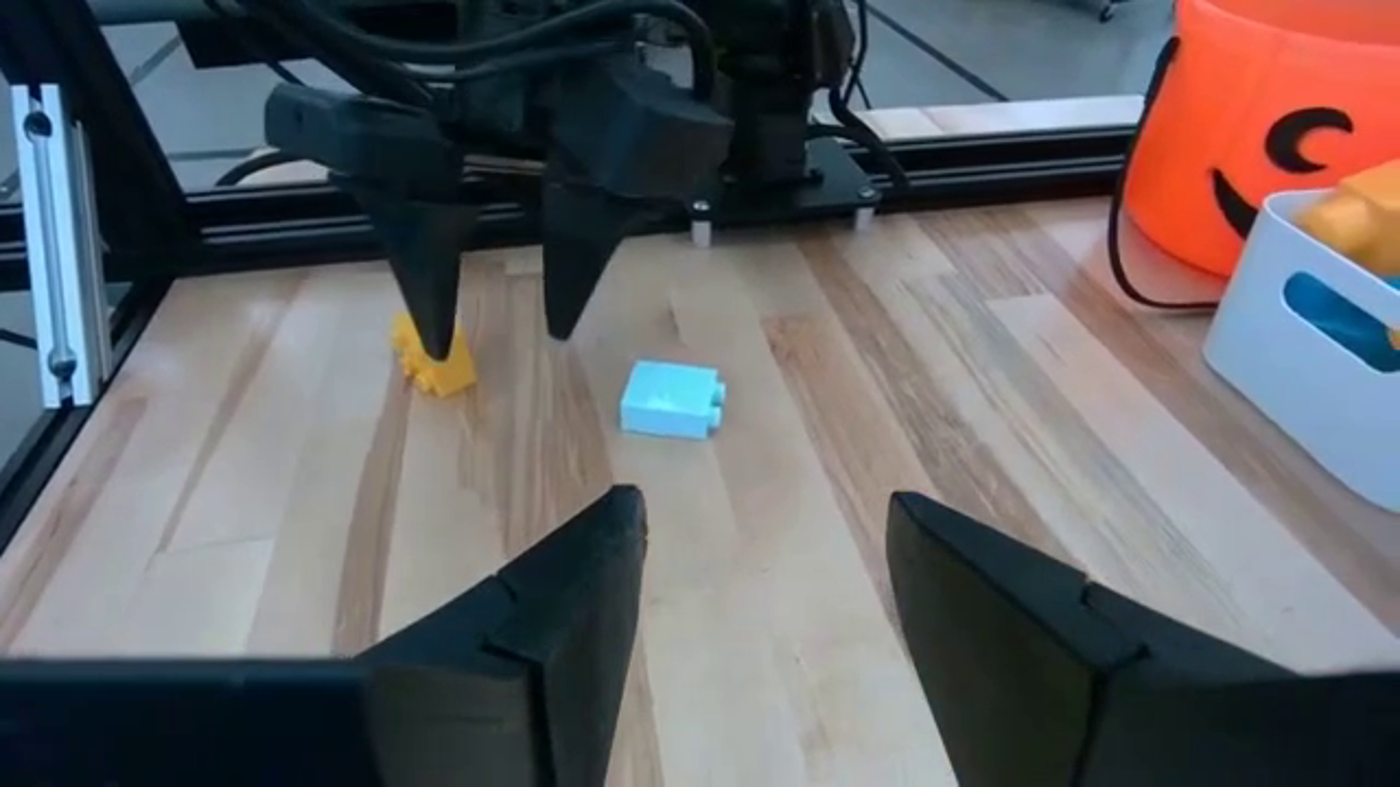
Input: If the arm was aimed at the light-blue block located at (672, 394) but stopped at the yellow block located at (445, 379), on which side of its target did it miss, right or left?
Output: Left.
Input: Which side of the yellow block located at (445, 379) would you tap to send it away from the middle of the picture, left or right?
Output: Right.
